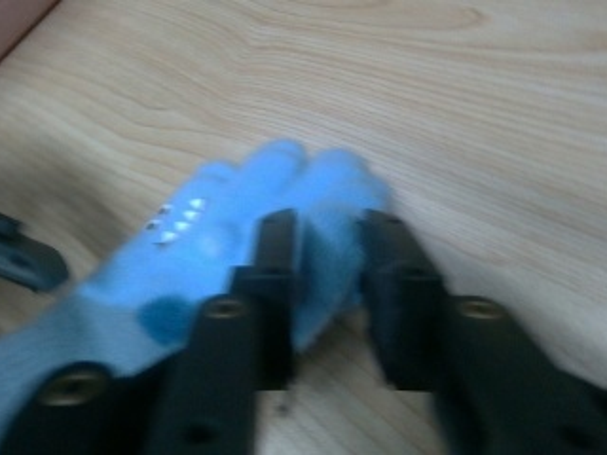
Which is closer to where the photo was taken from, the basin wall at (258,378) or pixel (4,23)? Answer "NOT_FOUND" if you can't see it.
NOT_FOUND
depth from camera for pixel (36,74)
9.3 in
